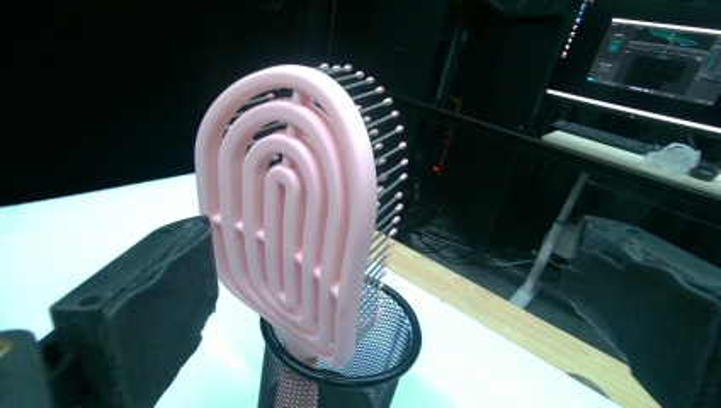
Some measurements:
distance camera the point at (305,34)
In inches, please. About 50.8 inches from the camera.
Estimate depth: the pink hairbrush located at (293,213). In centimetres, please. Looks like 12.1 centimetres.
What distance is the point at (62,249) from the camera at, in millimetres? It's roughly 348 millimetres from the lens.
